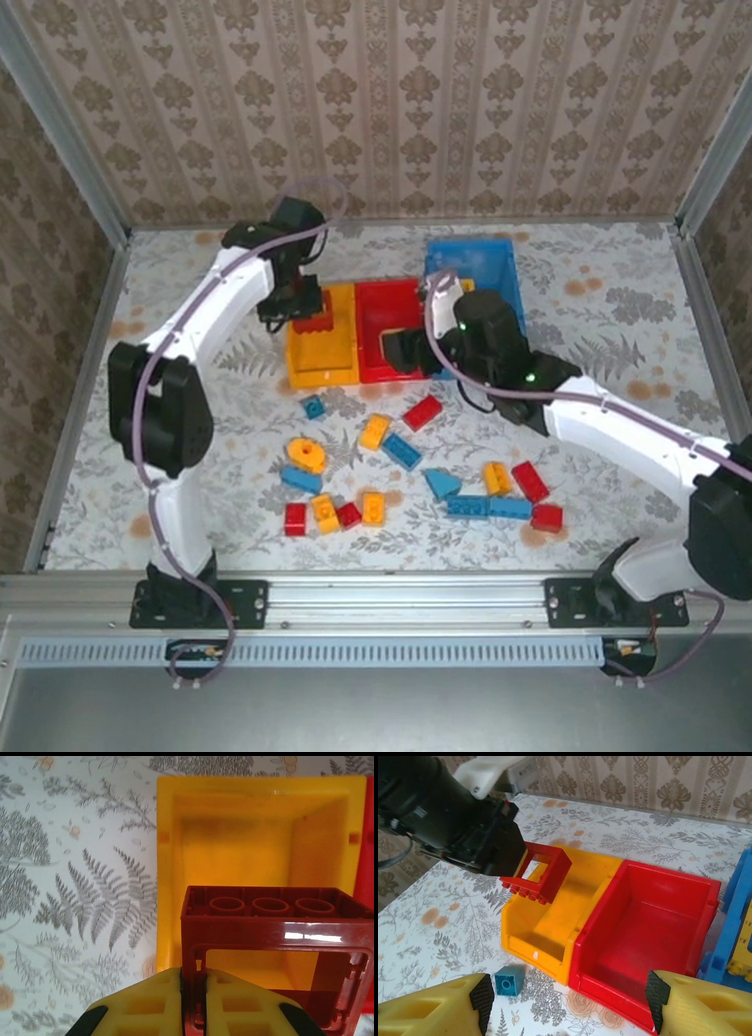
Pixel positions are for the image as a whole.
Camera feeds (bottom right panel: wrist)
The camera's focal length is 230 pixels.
the red bin at (x=641, y=931) distance (gripper tips):
0.257 metres
